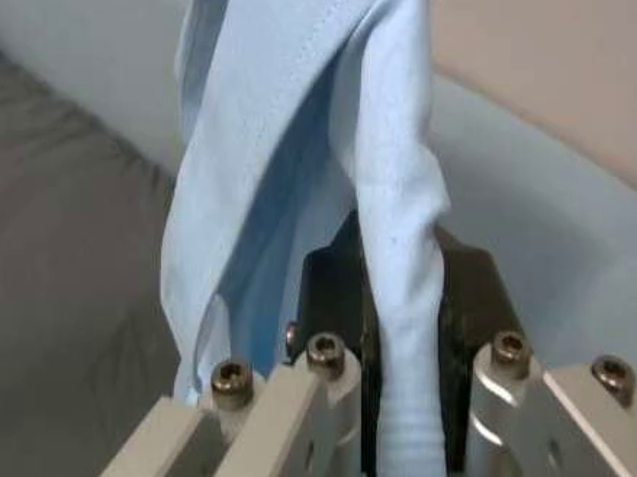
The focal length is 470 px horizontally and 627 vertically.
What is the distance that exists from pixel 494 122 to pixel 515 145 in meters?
0.04

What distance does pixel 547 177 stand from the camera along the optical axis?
2.188 feet

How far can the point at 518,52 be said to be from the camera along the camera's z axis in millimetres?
666

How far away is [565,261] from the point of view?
2.158ft

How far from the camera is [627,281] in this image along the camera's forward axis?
0.62m

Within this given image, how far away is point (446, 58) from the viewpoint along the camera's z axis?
0.73 metres

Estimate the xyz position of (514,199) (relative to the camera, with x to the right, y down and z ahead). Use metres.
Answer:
(0.289, -0.043, 0.678)

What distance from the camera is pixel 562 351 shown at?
66.2 cm

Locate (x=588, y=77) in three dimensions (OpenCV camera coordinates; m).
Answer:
(0.371, -0.166, 0.625)

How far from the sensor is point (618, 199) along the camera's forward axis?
0.66 metres

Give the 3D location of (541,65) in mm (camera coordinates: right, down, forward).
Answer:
(319, -185, 654)

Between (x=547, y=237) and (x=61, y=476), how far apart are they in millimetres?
730

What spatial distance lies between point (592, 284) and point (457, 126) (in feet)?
0.85

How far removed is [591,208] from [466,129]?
19.9cm

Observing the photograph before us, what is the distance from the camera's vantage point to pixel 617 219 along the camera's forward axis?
64.9cm

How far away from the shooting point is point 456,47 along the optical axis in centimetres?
71.7
